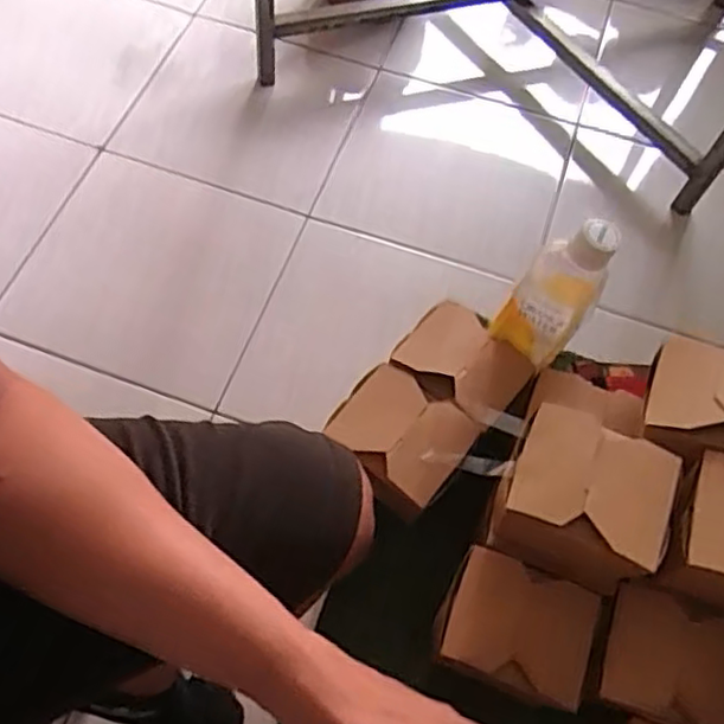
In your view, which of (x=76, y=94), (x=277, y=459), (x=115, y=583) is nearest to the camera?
(x=115, y=583)

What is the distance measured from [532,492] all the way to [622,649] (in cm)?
13.6

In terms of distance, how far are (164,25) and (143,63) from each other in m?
0.093

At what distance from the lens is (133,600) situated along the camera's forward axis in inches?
15.93

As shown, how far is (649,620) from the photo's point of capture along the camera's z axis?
0.533 meters

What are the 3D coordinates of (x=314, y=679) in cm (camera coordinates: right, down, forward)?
(-2.5, 16.5, 39.2)

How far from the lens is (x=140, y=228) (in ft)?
4.255

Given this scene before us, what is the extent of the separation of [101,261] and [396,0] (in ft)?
2.500

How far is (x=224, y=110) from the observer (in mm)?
1444

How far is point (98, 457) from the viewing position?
16.74 inches

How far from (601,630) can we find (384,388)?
0.231 m

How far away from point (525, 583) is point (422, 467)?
4.25 inches

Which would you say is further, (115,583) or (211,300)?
(211,300)

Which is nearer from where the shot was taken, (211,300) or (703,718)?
(703,718)

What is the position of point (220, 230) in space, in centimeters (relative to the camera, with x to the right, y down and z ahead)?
(-24.6, -22.9, 130.1)

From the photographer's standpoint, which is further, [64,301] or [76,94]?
[76,94]

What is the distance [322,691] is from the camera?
39.0cm

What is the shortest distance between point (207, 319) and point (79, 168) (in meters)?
0.404

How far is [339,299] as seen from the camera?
1.235 meters

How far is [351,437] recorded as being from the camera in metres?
0.576

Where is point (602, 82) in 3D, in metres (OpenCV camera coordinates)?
(0.439, -0.512, 1.403)

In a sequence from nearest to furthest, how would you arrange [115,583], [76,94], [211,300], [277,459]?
[115,583]
[277,459]
[211,300]
[76,94]

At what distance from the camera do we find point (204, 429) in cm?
51.5
